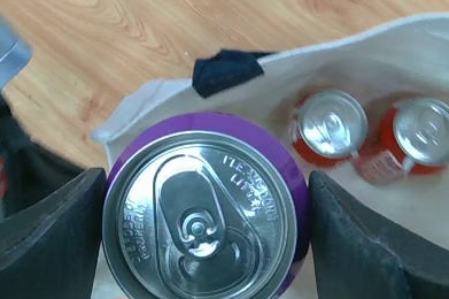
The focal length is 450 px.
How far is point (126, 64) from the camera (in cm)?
48.7
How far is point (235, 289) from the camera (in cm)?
12.6
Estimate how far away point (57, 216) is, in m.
0.102
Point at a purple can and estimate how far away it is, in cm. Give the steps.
Pixel: (206, 229)
Edges: (103, 220), (307, 220)
Size in pixels = 307 − 103 = 204 px
True size ≈ 5.9 cm
Distance = focal length × true size ÷ size in pixels = 450 × 5.9 ÷ 204 = 13.0 cm
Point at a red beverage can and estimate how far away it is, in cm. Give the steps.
Pixel: (418, 137)
Edges: (380, 125), (444, 167)
Size in pixels = √((444 − 380)² + (167 − 125)²) = 77 px
True size ≈ 5.8 cm
Distance = focal length × true size ÷ size in pixels = 450 × 5.8 ÷ 77 = 33.9 cm
